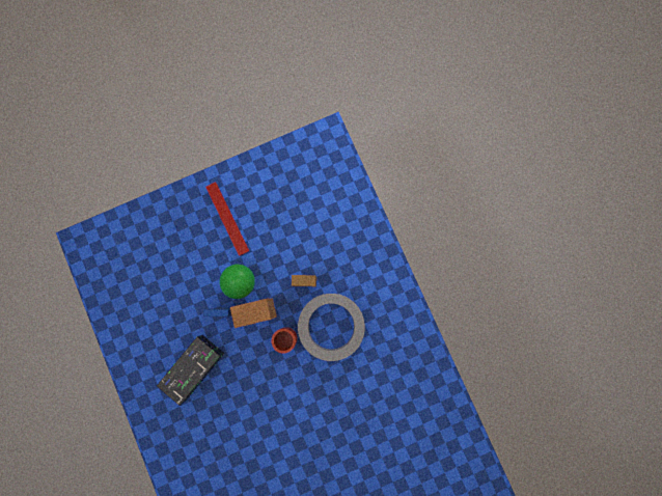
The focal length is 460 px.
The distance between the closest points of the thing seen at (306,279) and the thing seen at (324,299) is 1.6 cm.
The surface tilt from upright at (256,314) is 90 degrees.
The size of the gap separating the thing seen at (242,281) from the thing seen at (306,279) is 6.3 cm.
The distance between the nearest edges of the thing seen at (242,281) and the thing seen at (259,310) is 1.1 cm.
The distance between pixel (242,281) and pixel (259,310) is 6.0 cm.
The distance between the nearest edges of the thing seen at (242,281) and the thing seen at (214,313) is 1.6 cm.
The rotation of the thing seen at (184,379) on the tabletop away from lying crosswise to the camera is 51 degrees.
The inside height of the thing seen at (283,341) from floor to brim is 3.8 cm.
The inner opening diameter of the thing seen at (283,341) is 3.1 cm.
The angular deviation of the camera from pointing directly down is 6 degrees.
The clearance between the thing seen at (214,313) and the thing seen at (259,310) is 0.6 cm.
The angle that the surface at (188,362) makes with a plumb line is 90 degrees.
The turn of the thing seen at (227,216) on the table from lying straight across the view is 63 degrees.
